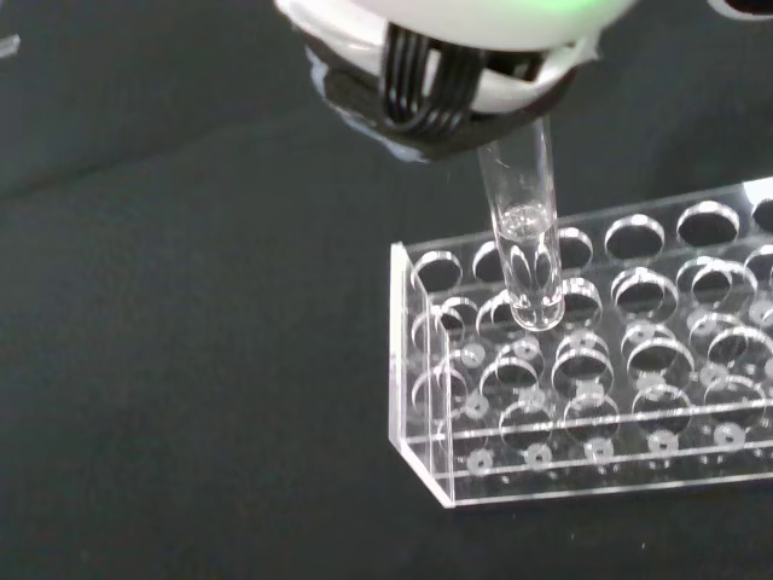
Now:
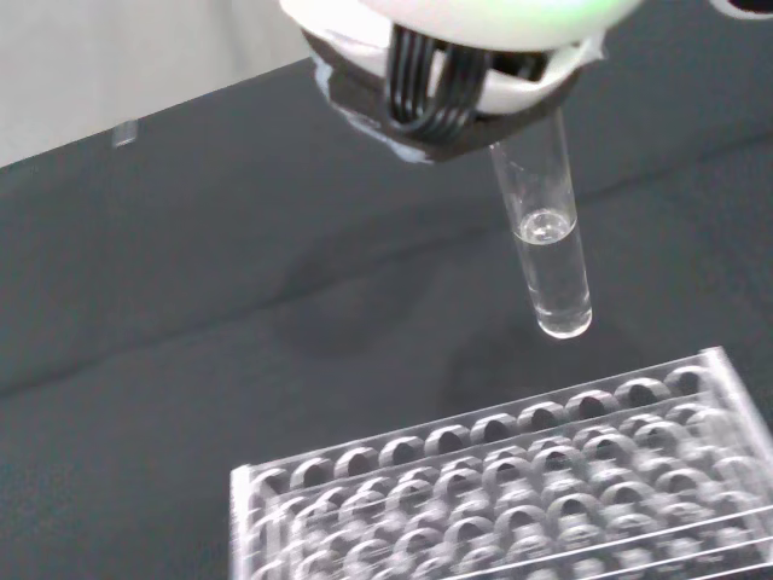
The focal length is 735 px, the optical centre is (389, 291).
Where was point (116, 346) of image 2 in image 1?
[228, 121]
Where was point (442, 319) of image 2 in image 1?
[654, 96]
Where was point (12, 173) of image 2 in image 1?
out of view
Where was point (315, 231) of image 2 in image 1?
out of view
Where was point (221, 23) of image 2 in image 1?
out of view
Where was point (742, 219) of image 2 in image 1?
out of view
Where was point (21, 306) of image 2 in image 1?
[117, 74]
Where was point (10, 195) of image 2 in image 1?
out of view
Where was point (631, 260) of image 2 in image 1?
out of view
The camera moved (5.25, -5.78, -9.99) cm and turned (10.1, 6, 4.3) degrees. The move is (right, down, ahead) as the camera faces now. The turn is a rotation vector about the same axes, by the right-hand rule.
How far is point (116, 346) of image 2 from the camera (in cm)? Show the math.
Same point in image 1: (228, 121)
Lens distortion: small
With the camera's turn undone = (228, 121) rotated by (-10.1, -6, -4.3) degrees = (142, 266)
Shift in y = 266 - 346 = -80 px
Pixels from centre = 266 - 291 = -25 px
Depth = (focal length × move down - pixels from centre × move ahead) / shift = (735 × (-5.78) - (-25) × (-9.99)) / (-80) = (-4248.3 - 249.75) / (-80) = -4498.05 / (-80) = 56.2 cm
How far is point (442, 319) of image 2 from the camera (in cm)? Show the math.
Same point in image 1: (654, 96)
Lens distortion: small
With the camera's turn undone = (654, 96) rotated by (-10.1, -6, -4.3) degrees = (553, 218)
Shift in x = 553 - 442 = 111 px
Pixels from centre = 553 - 389 = 164 px
Depth = (focal length × move right - pixels from centre × move ahead) / shift = (735 × 5.25 - 164 × (-9.99)) / 111 = (3858.75 - (-1638.36)) / 111 = 5497.11 / 111 = 49.5 cm
